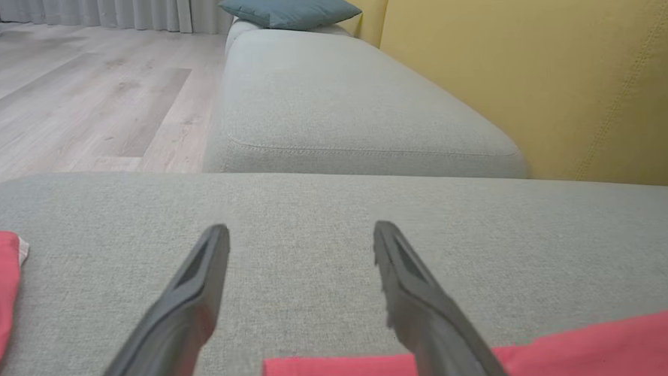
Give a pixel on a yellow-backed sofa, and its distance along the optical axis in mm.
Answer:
(569, 51), 663 mm

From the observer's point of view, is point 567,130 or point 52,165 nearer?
point 567,130

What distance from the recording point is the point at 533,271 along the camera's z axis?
0.294m

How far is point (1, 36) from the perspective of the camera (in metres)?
2.436

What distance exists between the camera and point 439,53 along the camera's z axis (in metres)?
1.085

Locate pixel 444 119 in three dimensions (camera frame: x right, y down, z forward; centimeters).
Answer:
(19.9, -12.5, 69.3)

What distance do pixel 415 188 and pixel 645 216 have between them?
0.815 feet

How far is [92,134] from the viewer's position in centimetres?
125.6

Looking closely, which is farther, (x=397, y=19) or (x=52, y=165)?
(x=397, y=19)

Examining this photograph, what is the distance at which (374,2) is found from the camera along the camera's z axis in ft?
5.287

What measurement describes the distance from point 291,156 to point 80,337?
407 millimetres

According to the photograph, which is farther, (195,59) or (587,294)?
(195,59)

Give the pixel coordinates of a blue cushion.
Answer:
(289, 7)

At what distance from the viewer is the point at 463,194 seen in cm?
41.0

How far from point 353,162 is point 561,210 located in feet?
0.946

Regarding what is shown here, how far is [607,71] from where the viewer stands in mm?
598

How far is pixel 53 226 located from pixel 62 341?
129 millimetres

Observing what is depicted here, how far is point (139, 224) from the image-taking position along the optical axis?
0.293 meters

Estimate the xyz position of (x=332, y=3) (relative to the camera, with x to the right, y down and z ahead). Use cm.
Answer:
(-0.9, -82.2, 166.3)
